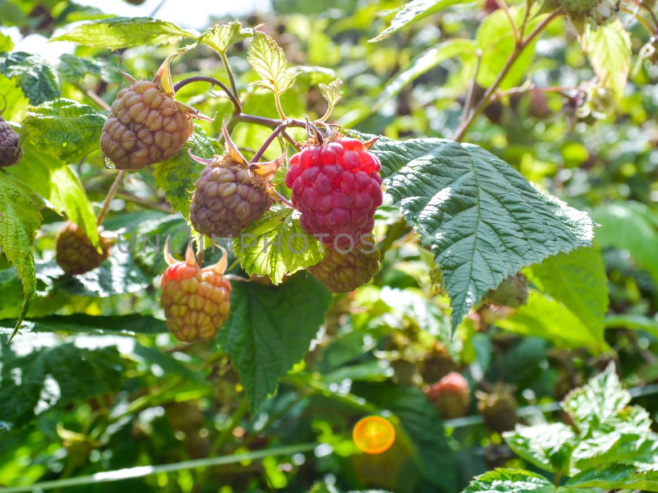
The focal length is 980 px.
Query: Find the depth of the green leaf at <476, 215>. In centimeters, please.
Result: about 20 cm
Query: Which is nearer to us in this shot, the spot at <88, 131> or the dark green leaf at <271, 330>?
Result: the spot at <88, 131>
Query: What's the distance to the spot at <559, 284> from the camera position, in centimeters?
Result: about 26 cm
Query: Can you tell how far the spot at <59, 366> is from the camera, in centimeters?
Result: about 28 cm
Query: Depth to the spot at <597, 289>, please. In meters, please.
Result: about 0.26 m
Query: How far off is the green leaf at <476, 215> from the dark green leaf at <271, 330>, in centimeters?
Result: about 8 cm
